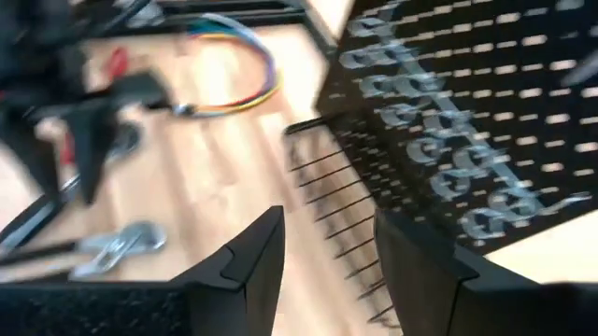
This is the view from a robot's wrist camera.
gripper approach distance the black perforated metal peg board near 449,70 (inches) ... 7.3
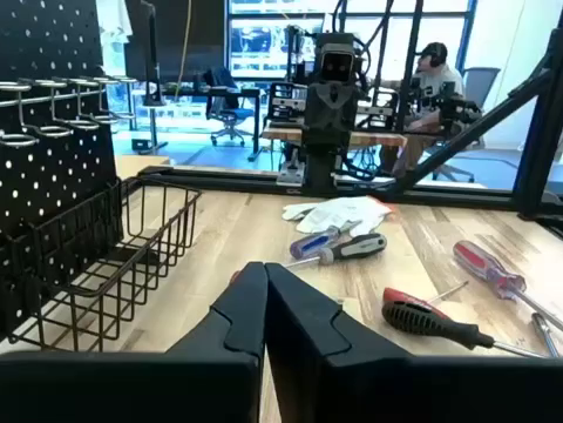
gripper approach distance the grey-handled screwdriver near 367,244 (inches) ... 12.9
